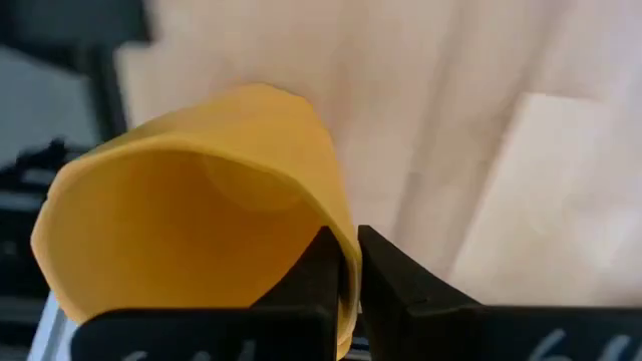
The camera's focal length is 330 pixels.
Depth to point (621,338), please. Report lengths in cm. 3.5
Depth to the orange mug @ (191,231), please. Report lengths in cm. 14.3
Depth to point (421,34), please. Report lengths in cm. 14.5
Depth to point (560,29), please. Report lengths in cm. 14.2
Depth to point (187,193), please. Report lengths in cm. 14.5
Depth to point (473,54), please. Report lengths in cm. 14.8
